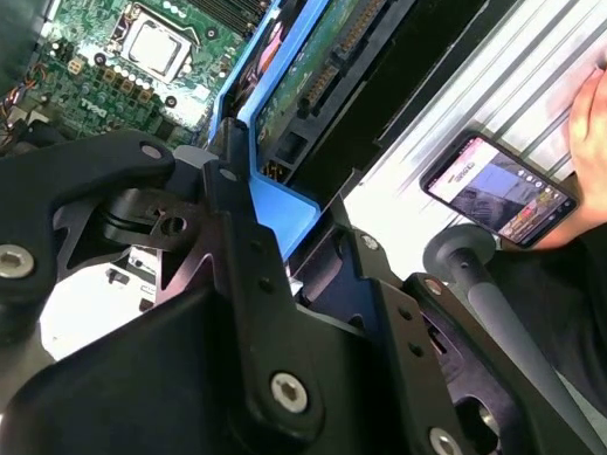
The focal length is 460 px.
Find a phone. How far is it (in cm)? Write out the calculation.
Pixel: (483, 183)
Edges: (479, 224), (519, 160)
Apparent size = √((519 − 479)² + (224 − 160)²) = 75 px
True size ≈ 8.0 cm
Distance = focal length × true size / apparent size = 460 × 8.0 / 75 = 49.1 cm
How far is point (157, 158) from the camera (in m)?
0.109
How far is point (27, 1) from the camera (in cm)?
35.3
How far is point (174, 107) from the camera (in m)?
0.441
